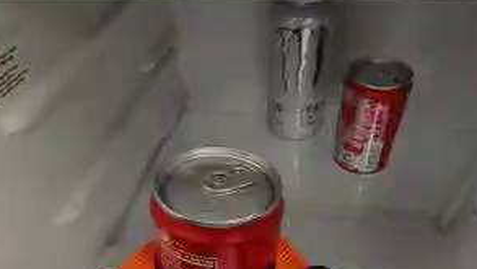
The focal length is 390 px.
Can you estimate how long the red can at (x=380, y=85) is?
approximately 10.5 cm
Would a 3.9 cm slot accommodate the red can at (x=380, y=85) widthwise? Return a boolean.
false
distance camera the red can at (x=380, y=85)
approximately 33.4 cm
